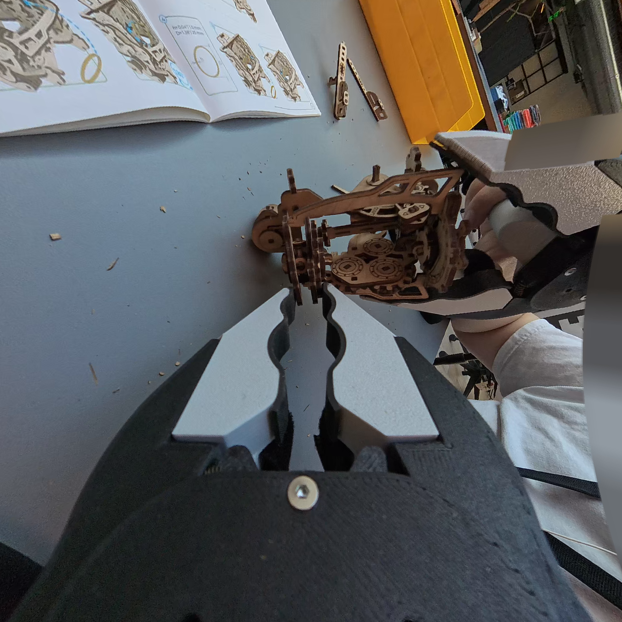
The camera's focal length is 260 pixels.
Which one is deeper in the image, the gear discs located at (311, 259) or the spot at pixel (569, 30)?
the spot at pixel (569, 30)
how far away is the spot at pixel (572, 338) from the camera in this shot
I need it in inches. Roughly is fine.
about 14 inches
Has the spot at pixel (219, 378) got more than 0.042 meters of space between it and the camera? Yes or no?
yes
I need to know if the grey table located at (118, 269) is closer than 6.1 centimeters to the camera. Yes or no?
no
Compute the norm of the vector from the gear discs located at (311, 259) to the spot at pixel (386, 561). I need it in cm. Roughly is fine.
about 11 centimeters
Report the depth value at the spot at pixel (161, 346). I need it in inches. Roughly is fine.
about 5 inches
